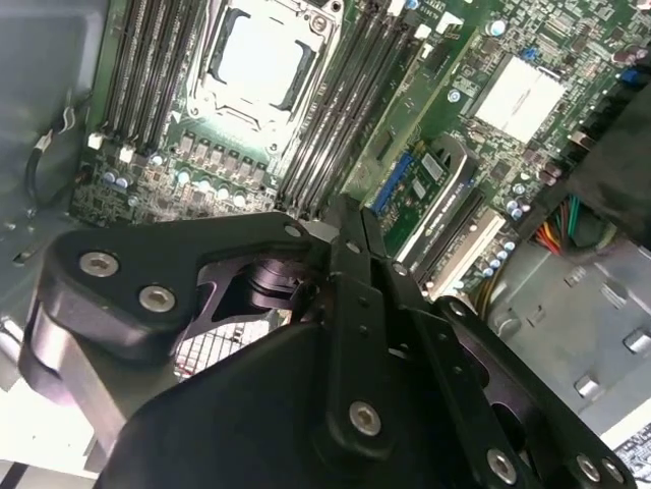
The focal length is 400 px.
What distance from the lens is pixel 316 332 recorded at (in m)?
0.089

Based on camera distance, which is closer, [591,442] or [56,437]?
[591,442]

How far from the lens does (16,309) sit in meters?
0.196

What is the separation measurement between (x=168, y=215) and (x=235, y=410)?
0.864ft

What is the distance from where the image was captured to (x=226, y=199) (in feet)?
0.972

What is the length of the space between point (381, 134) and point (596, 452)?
0.145 metres

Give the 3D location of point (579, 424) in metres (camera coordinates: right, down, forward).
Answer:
(0.060, 0.043, 0.094)

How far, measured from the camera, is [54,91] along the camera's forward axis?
0.729ft

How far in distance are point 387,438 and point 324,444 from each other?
1.0 cm

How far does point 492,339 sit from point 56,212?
0.270 m

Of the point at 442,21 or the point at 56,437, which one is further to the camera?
the point at 56,437

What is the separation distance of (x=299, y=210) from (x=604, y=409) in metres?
0.221

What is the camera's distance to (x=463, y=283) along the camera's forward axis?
1.105 ft

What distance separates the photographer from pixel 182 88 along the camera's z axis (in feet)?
0.841

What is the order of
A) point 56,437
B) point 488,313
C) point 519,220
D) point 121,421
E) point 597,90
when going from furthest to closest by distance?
point 56,437, point 488,313, point 519,220, point 597,90, point 121,421

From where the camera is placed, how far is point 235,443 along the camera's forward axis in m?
0.059

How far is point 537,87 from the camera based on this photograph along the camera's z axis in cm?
25.1

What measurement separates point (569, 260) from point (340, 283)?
23.4 centimetres

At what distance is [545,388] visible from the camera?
10.3cm

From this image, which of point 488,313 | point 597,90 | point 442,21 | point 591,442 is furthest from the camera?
point 488,313

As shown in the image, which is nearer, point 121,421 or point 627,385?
point 121,421

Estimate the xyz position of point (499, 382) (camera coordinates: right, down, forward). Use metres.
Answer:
(0.046, 0.037, 0.104)

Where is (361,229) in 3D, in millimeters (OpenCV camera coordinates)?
(14, -4, 149)
